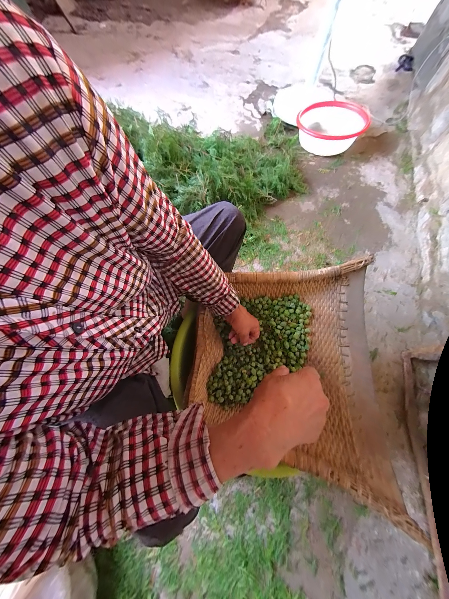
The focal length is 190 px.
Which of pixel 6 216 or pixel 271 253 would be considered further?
pixel 271 253

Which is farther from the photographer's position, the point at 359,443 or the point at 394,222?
the point at 394,222

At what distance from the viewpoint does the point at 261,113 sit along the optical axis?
1215 mm

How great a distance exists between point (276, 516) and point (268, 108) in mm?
1940

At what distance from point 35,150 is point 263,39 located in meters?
2.367

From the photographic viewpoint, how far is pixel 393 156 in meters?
1.032

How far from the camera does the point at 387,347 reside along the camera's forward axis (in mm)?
668

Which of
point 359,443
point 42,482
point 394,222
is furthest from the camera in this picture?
point 394,222

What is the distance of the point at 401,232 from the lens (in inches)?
34.35

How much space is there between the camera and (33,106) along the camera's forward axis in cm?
12.4

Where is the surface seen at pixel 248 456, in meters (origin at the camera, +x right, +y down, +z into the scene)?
(0.022, 0.142, 0.171)

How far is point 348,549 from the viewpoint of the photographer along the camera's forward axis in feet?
1.545

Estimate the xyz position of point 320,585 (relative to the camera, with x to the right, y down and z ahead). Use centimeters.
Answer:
(22.8, 67.9, 44.9)

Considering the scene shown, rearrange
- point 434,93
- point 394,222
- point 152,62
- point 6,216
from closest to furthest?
point 6,216 < point 394,222 < point 434,93 < point 152,62

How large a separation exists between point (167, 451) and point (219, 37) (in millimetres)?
2643

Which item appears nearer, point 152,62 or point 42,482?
point 42,482

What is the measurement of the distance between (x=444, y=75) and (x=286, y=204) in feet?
3.815

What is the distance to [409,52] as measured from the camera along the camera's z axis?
1450 millimetres

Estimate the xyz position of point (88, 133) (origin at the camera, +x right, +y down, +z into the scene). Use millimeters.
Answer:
(-107, -131, 149)

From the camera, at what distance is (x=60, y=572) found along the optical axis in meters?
0.437

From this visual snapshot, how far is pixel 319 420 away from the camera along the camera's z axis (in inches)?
7.94

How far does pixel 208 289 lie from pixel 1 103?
0.320 m

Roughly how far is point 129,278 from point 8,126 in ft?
0.521
